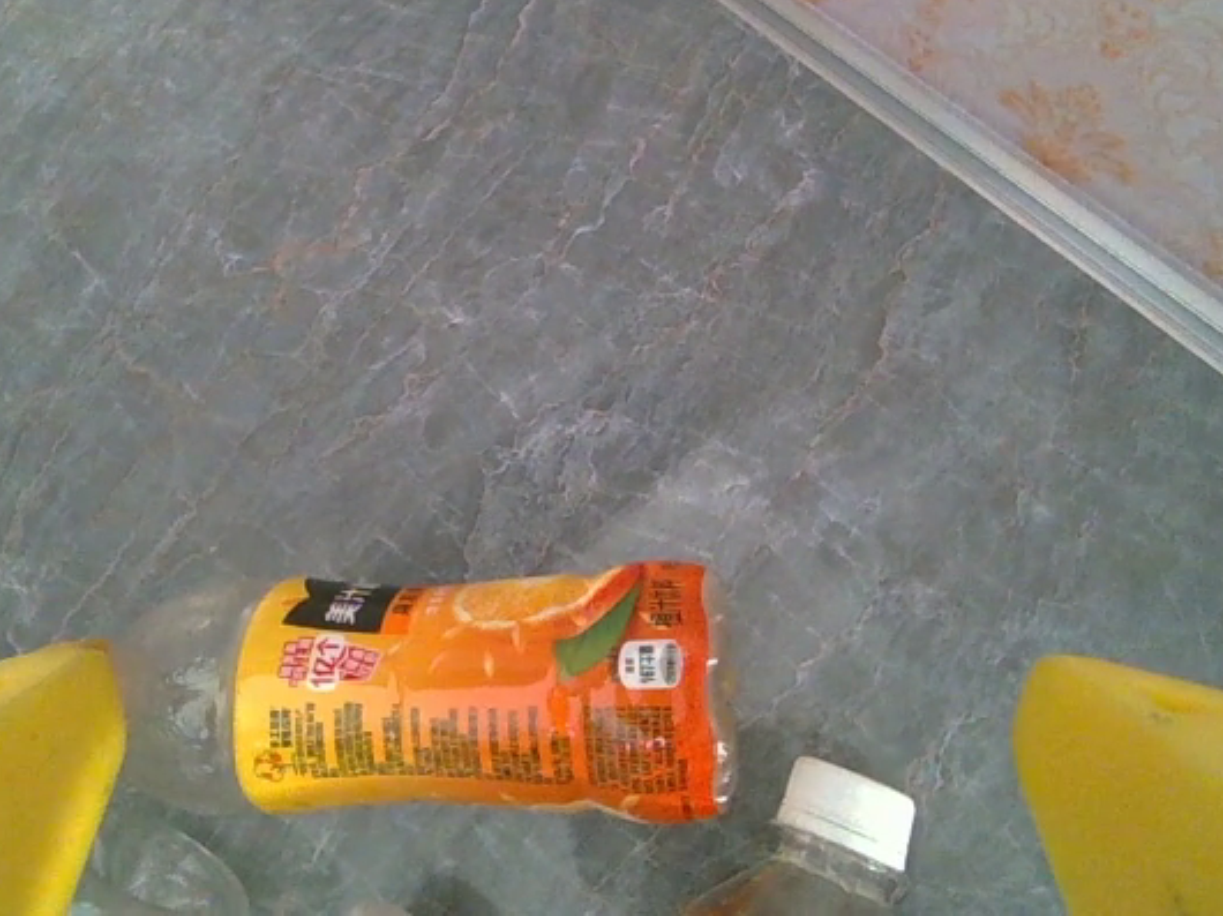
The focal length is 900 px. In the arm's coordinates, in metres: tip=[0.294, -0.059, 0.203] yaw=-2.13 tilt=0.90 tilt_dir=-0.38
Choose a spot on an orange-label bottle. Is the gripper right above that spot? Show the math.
Orange-label bottle: pixel (559, 691)
Going straight down, the gripper lands at: (687, 730)
Gap right in the image: about -0.030 m
Gap up in the image: about 0.008 m
Image right, in the arm's axes = (cos(yaw), sin(yaw)) = (cos(-2.13), sin(-2.13)) = (-0.531, -0.848)
Image up, in the arm's axes = (-sin(yaw), cos(yaw)) = (0.848, -0.531)
Move = gap right * image right + gap up * image up = -0.030 * (-0.531, -0.848) + 0.008 * (0.848, -0.531) = (0.023, 0.021) m
New position = tip + move = (0.294, -0.059) + (0.023, 0.021) = (0.317, -0.038) m
Distance to move = sqrt(0.023^2 + 0.021^2) = 0.031 m
Lined up (within 0.02 m)? 0.031 >= 0.02, so no
